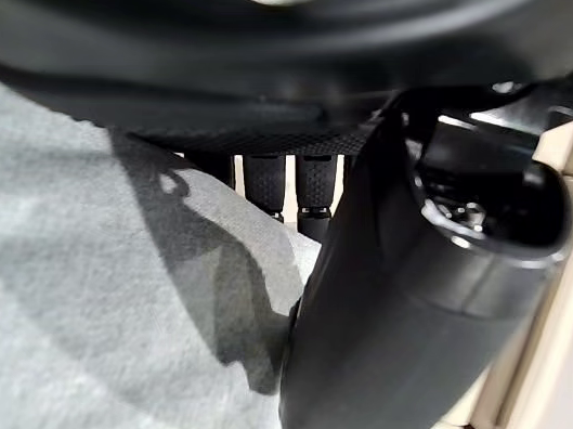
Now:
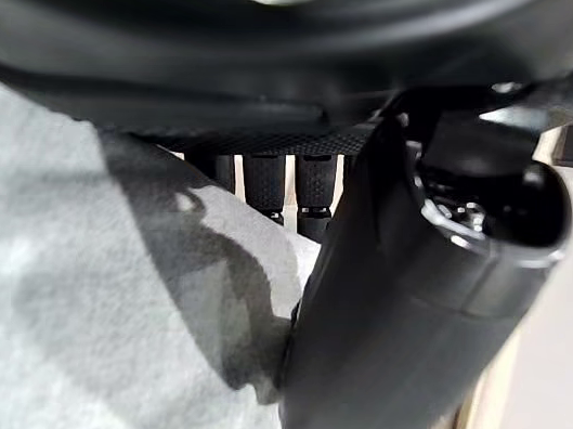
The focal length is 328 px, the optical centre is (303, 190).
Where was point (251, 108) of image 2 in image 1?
on the gripper
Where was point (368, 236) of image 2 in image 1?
on the gripper
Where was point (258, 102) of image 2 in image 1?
on the gripper
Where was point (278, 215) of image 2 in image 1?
on the gripper
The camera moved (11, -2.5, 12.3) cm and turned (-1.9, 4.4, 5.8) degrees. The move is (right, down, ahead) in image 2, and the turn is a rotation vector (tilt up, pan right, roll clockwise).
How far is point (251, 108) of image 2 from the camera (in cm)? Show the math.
Match in image 1: it moves with the camera, so can't triangulate
Depth by eye ≈ 6.3 cm
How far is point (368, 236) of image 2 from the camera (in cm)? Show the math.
Match in image 1: it moves with the camera, so can't triangulate
Depth by eye ≈ 6.6 cm
